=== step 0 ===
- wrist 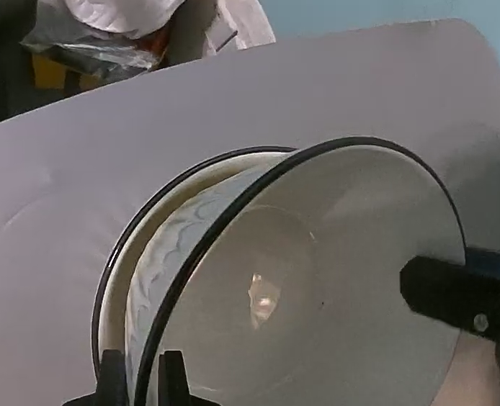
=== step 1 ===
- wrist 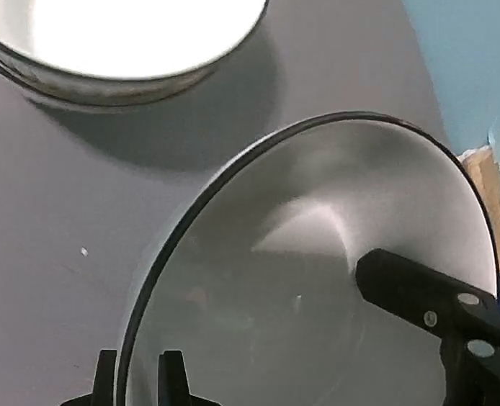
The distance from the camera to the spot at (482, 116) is 28.5 cm.
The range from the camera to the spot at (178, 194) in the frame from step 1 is 20.0 cm.
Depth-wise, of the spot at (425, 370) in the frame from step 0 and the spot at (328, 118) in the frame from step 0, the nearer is the spot at (425, 370) in the frame from step 0.
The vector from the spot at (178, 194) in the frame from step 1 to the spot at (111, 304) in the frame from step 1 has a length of 5.8 cm.
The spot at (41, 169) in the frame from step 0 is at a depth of 15.8 cm.
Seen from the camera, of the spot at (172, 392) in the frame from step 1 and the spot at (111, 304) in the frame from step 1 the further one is the spot at (111, 304) in the frame from step 1.
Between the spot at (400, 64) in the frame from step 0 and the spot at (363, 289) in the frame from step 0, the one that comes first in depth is the spot at (363, 289) in the frame from step 0.
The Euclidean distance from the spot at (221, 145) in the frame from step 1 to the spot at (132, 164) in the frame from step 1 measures 4.5 cm.
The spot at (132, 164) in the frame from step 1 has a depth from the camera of 19.0 cm.
